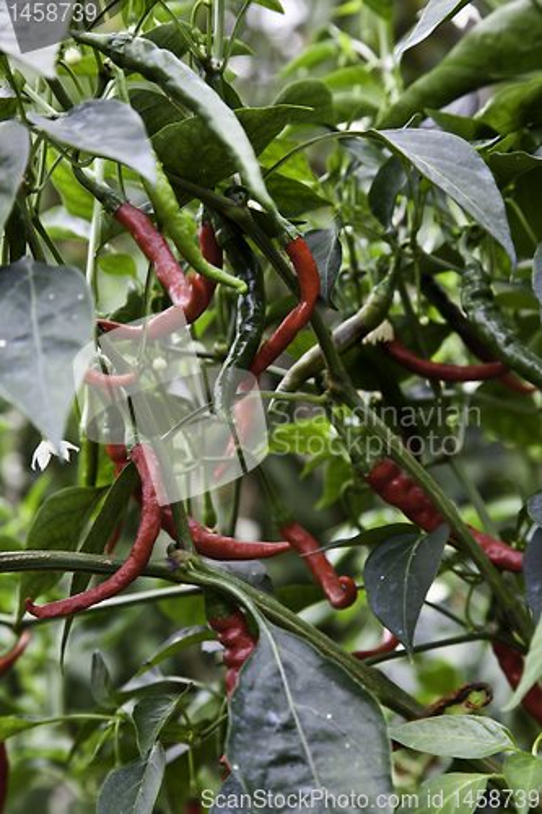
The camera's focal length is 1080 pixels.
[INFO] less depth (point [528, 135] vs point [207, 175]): point [207, 175]
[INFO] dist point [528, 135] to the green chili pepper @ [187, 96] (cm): 25.3
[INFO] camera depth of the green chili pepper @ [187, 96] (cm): 40.9
